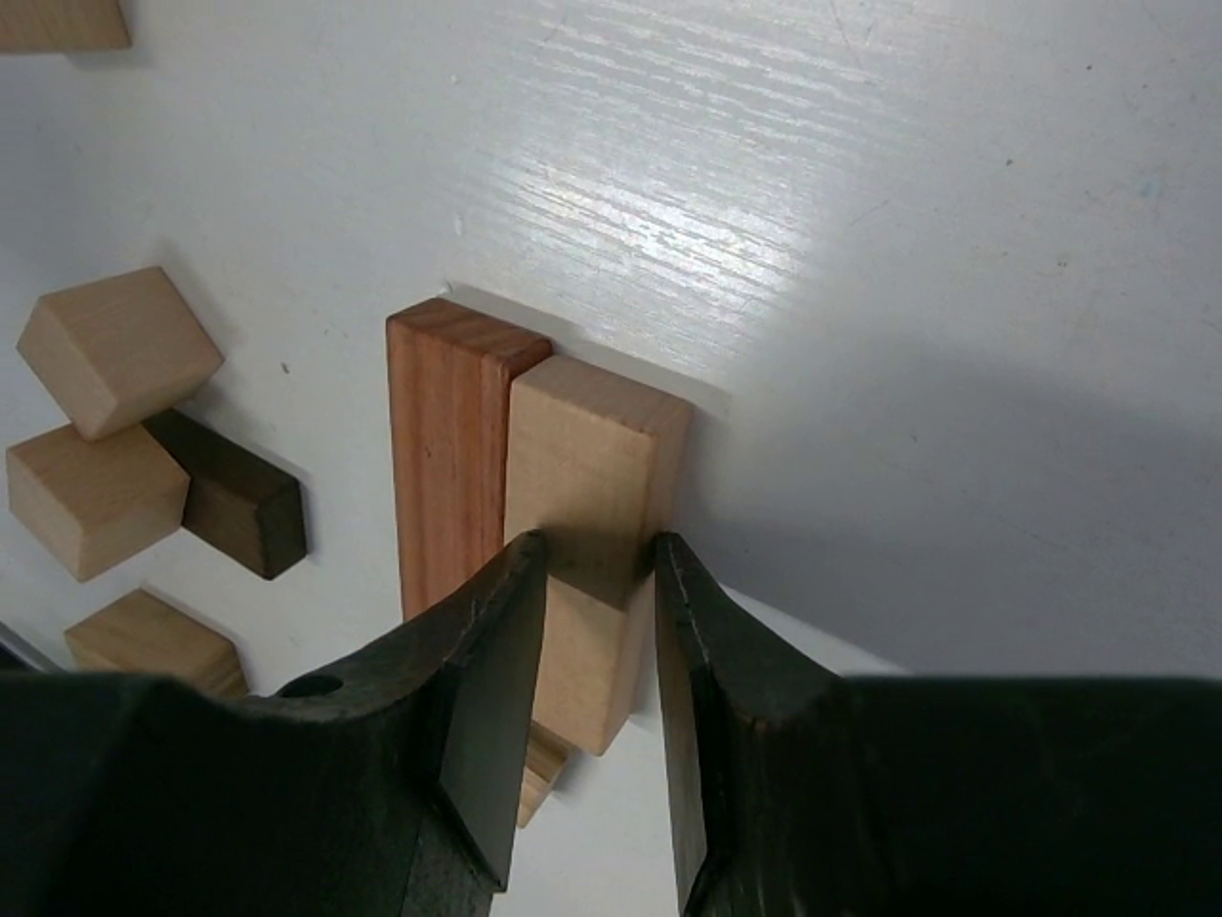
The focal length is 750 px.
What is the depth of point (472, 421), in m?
0.14
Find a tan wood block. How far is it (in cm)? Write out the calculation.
Pixel: (100, 501)
Opposite edges: (62, 429), (133, 553)
Size in pixels = √((133 - 62)² + (553 - 429)²) = 143 px
Real size ≈ 3.8 cm
Depth = focal length · real size / size in pixels = 750 · 3.8 / 143 = 19.9 cm
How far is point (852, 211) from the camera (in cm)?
10.7
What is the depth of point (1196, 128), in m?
0.09
